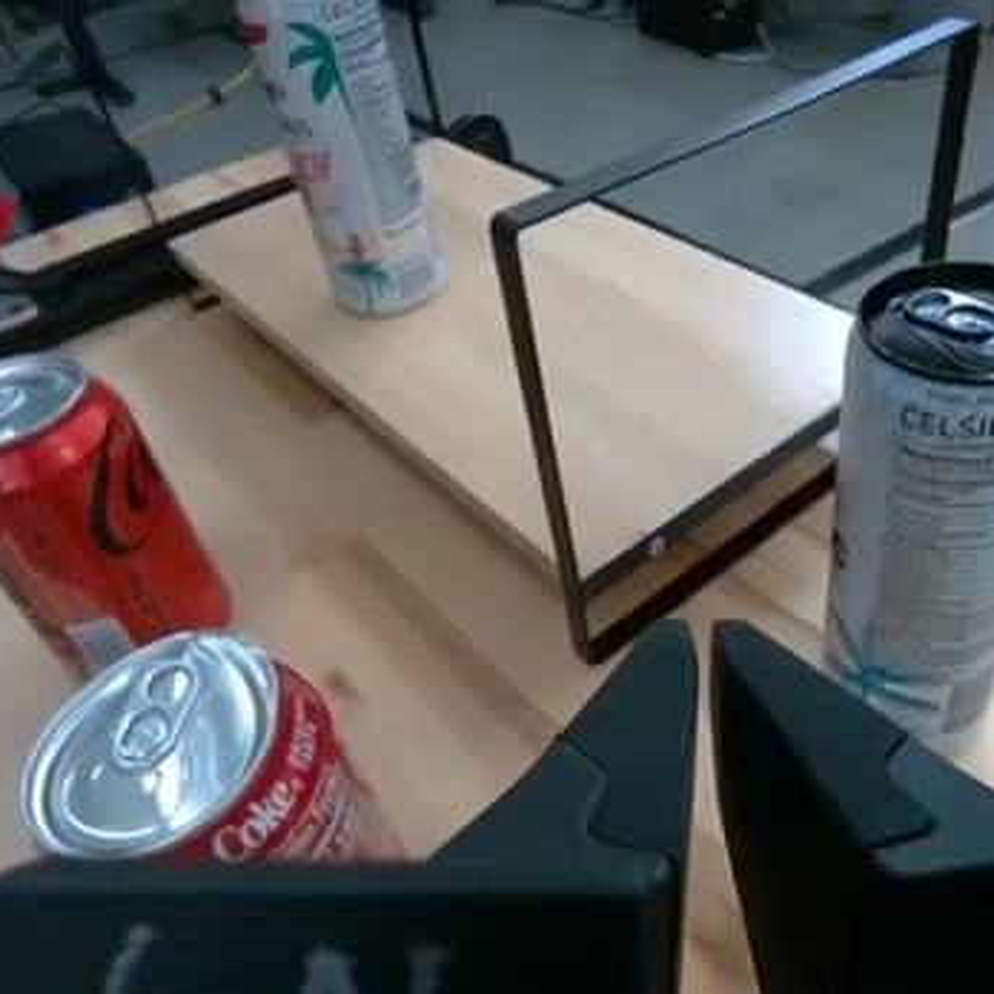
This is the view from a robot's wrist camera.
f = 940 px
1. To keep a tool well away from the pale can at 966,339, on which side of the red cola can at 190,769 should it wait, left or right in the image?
Left.
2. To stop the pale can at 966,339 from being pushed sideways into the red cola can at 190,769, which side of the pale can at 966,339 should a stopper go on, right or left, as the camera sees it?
Left.
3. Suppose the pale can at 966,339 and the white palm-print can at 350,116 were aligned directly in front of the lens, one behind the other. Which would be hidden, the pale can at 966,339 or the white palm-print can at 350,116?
The white palm-print can.
